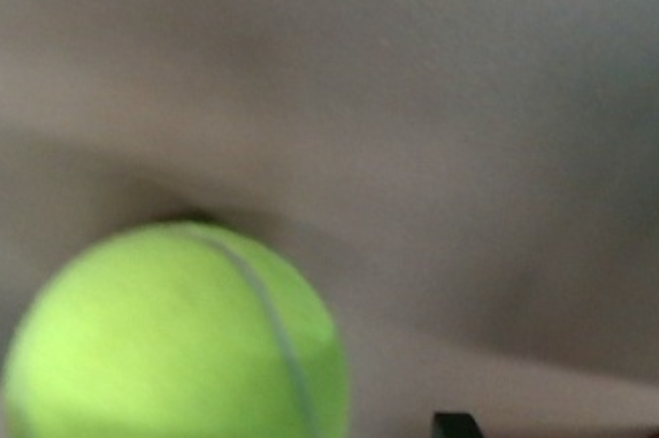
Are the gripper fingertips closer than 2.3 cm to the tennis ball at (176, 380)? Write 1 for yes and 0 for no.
0
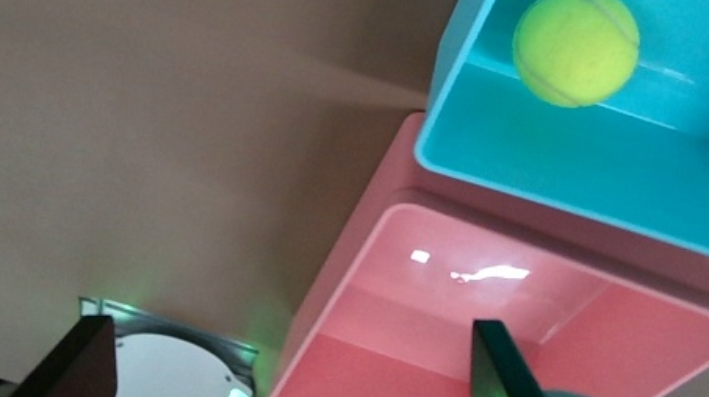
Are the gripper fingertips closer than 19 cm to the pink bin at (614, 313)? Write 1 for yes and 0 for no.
0
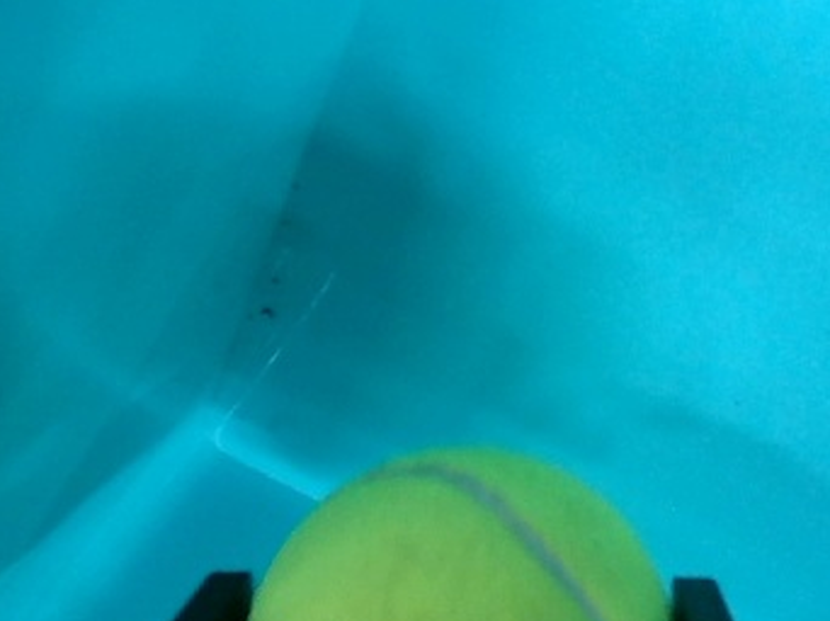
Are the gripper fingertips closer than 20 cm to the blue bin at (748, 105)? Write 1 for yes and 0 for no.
1
